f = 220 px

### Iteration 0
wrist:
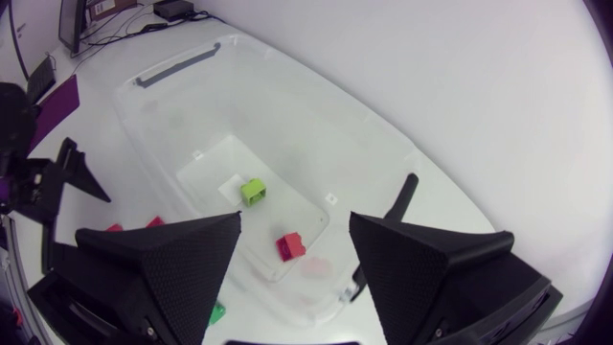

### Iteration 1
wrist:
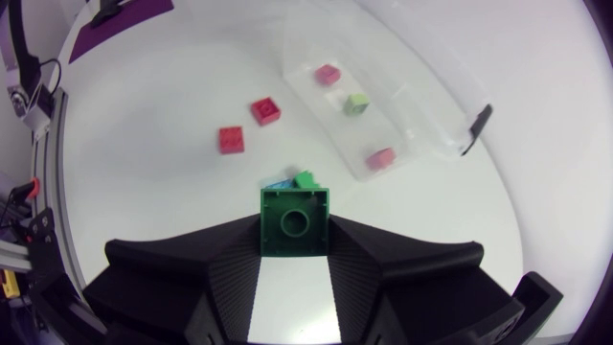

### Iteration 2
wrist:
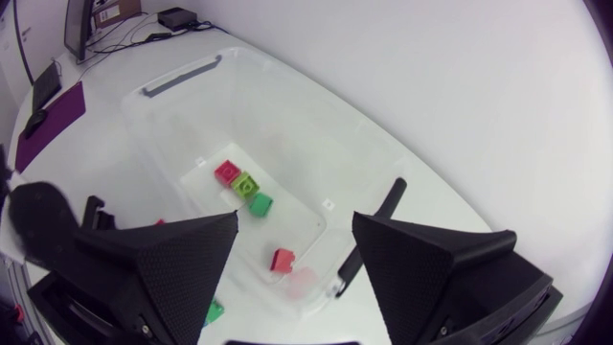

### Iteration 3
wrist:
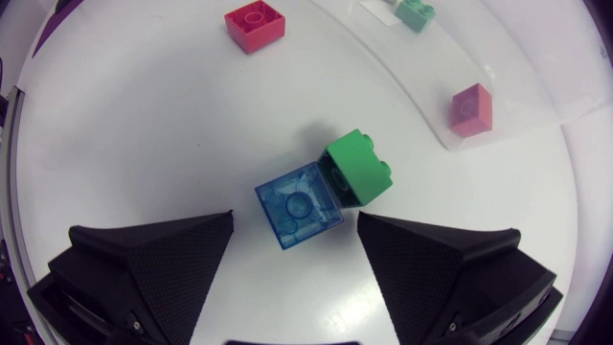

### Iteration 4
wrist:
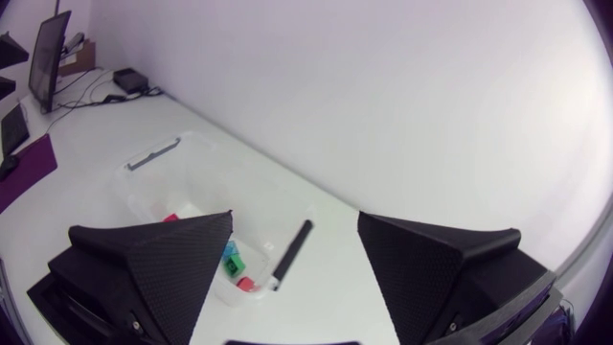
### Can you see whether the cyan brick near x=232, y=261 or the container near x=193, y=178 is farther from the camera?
The container.

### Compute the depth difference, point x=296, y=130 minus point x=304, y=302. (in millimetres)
~260 mm.

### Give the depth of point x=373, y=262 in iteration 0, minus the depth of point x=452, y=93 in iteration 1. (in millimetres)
-164 mm.

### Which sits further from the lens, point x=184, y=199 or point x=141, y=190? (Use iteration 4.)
Point x=184, y=199.

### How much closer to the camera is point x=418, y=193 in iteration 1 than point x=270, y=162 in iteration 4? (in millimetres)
354 mm.

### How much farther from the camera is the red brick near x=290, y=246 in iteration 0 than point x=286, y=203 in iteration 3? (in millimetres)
154 mm.

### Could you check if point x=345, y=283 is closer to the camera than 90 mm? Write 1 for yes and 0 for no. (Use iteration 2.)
0

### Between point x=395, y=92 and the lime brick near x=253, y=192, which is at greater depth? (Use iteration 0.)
Point x=395, y=92.

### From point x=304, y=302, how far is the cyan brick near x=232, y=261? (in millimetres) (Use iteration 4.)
~160 mm.

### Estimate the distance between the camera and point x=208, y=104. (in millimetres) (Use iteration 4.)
~724 mm.

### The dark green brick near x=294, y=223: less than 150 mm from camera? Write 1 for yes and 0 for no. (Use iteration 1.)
1

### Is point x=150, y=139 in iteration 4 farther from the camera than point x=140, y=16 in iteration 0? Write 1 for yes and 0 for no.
0

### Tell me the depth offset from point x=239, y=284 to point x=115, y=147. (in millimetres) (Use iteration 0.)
~61 mm.

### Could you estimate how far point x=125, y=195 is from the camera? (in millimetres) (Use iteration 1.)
~229 mm.

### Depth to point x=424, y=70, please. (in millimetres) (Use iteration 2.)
~368 mm.

